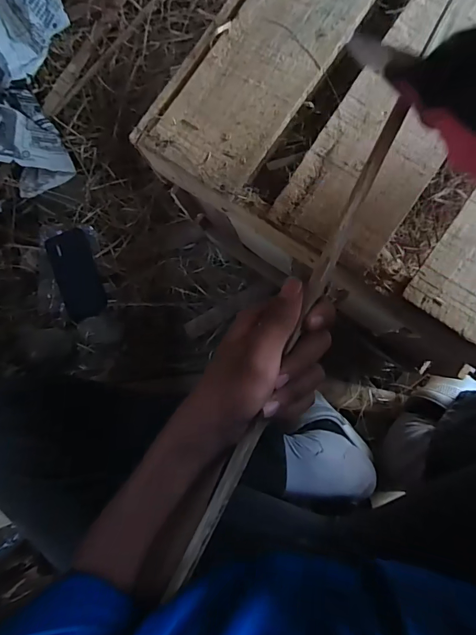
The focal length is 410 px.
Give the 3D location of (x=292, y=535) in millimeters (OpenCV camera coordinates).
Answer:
(59, 238, 449)

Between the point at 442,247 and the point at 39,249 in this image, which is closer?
the point at 442,247

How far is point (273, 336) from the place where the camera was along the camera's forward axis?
27.5 centimetres

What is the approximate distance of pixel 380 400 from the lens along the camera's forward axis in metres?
0.645

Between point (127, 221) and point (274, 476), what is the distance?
1.722 ft

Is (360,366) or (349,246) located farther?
(360,366)

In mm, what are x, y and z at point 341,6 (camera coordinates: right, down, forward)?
(84, -252, 332)

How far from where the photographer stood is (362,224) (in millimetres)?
316

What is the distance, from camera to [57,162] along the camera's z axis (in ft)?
2.525

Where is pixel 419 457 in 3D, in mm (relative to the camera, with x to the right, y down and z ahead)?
(237, 183, 537)

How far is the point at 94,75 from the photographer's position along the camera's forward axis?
2.534 ft

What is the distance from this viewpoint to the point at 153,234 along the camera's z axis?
0.768 meters

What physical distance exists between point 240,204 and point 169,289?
1.407 feet

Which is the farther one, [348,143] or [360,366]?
[360,366]

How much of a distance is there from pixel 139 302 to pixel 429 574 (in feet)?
1.901

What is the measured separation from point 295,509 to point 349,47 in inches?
19.45

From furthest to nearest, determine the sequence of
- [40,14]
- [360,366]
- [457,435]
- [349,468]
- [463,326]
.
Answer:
[40,14], [360,366], [349,468], [457,435], [463,326]

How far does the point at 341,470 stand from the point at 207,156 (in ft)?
1.389

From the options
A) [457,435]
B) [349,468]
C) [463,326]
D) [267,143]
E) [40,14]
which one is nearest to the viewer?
[463,326]

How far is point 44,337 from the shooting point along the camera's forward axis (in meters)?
0.767

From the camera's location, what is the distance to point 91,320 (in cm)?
76.9

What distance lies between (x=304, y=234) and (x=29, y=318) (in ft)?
2.100

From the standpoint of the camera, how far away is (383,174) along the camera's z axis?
316 millimetres
